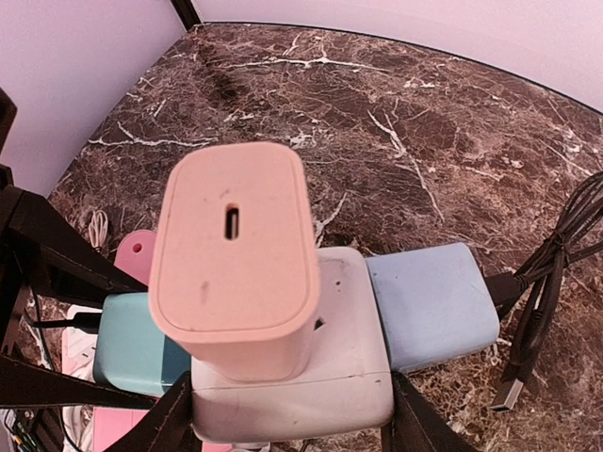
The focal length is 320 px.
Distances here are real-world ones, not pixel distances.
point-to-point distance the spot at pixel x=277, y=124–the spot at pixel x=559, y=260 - 35.5 cm
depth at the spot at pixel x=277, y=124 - 40.2 cm
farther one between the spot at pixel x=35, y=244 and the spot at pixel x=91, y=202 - the spot at pixel x=91, y=202
